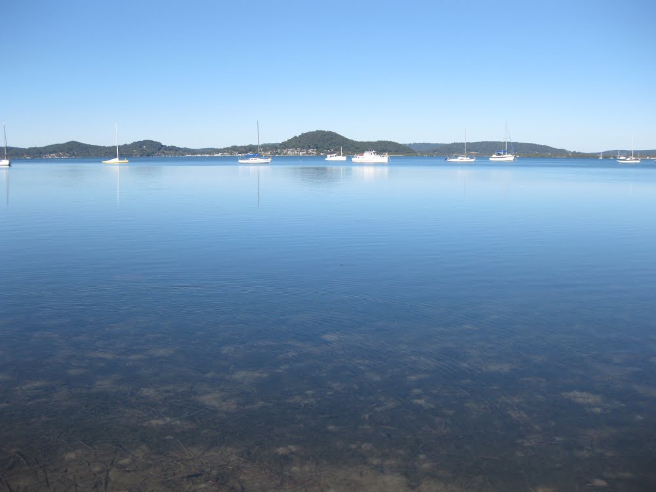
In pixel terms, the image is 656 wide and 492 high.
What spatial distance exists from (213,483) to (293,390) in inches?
95.6

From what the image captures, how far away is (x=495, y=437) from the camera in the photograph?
721cm

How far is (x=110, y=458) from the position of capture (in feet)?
21.8

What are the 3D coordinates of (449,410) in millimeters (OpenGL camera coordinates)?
(1736, -2353, -7894)

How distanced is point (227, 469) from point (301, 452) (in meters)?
0.93

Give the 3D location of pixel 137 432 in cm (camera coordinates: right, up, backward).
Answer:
(-248, -242, -719)

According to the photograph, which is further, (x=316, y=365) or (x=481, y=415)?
(x=316, y=365)

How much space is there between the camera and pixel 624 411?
310 inches

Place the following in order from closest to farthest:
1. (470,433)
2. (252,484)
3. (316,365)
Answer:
(252,484)
(470,433)
(316,365)

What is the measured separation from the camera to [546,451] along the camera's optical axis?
6.90 metres

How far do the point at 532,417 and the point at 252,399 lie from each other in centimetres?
400

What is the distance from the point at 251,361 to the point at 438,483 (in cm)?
419

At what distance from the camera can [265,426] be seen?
7.41 m

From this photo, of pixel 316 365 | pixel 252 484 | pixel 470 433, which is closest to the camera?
pixel 252 484

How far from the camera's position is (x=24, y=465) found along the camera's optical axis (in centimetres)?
650

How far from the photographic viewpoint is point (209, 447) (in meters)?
6.87

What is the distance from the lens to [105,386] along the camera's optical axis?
8502 mm

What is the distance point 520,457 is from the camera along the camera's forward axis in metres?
6.77

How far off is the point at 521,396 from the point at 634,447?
5.59 ft

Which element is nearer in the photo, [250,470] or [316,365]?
[250,470]

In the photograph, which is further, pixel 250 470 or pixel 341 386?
pixel 341 386

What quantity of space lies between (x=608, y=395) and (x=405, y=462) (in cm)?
374

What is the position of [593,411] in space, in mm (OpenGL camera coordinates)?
(3781, -2363, -7859)
